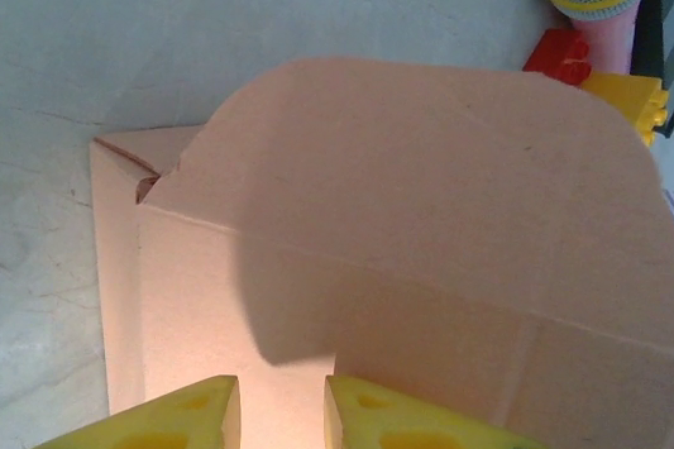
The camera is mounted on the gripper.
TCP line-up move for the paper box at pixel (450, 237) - 0.027 meters right; 0.034 meters up
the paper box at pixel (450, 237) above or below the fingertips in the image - above
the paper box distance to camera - 0.080 meters
